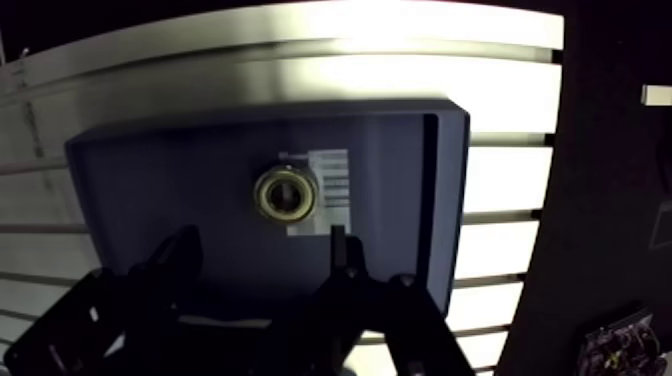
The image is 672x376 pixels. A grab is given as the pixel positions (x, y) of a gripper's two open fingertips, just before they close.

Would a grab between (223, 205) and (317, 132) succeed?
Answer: No

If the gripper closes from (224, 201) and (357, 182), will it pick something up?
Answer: Yes

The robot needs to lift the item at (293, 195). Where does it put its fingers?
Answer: [[238, 177], [340, 205]]

